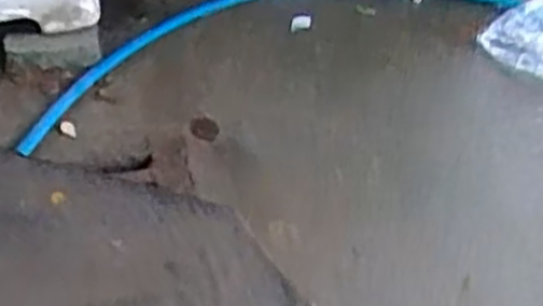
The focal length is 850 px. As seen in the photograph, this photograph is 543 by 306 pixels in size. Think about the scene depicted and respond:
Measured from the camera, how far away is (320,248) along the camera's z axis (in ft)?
3.087

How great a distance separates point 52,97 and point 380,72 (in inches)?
17.05

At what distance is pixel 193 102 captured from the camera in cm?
108.1

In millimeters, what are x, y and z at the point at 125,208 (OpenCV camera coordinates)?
(-163, 62, 950)

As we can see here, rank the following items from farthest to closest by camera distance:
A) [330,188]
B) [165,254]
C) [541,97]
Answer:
[541,97] → [330,188] → [165,254]

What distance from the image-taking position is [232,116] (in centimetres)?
107.4

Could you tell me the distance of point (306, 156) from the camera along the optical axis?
3.419ft

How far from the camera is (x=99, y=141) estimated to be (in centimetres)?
104.8

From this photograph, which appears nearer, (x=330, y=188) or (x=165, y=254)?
(x=165, y=254)

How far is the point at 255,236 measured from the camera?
3.100 feet

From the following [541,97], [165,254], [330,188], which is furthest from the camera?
[541,97]

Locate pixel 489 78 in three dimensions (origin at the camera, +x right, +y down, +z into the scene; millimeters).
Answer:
(290, -100, 1133)

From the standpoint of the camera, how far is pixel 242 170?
1043mm

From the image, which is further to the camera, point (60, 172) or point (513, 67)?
point (513, 67)

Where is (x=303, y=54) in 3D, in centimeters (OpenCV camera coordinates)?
(4.2, -13.1, 112.9)

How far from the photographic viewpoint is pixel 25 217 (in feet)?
3.120

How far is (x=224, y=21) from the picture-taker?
1164mm

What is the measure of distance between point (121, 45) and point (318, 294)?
0.474 meters

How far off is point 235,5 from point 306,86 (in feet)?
0.589

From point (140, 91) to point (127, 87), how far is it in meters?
0.018

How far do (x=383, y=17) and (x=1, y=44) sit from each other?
0.529 metres

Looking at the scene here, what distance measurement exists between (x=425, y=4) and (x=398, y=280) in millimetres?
484

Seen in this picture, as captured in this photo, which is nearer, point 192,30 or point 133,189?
point 133,189
